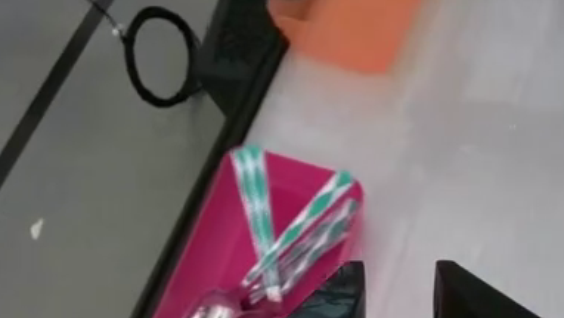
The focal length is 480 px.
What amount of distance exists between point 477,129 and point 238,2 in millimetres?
622

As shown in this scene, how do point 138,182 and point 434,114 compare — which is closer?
point 434,114

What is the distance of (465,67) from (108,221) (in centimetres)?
128.5

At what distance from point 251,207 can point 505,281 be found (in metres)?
0.229

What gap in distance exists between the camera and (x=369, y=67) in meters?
0.492

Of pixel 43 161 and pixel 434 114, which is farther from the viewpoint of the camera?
pixel 43 161

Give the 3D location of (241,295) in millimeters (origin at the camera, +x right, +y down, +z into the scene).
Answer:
(-35, 119, 420)

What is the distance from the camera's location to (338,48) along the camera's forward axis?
0.484m

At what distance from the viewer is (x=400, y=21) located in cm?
48.7

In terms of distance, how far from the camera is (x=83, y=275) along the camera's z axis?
1460mm

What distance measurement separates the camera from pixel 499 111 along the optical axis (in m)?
0.450

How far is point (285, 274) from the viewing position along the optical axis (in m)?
0.401

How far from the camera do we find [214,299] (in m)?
0.411

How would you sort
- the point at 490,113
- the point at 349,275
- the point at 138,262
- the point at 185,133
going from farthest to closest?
the point at 185,133 → the point at 138,262 → the point at 490,113 → the point at 349,275

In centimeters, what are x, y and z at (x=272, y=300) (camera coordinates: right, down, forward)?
(-0.8, 12.2, 40.7)

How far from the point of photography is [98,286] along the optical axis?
1.433 m

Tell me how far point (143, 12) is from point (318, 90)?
1029mm

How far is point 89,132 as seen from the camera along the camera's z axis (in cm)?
166.8

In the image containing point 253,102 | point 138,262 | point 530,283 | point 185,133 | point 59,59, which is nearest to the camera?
point 530,283

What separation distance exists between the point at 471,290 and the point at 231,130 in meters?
0.427

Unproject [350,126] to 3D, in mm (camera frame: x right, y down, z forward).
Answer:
(70, -32, 484)

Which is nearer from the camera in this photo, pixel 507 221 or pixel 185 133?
pixel 507 221

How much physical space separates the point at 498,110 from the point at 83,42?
168.9 centimetres
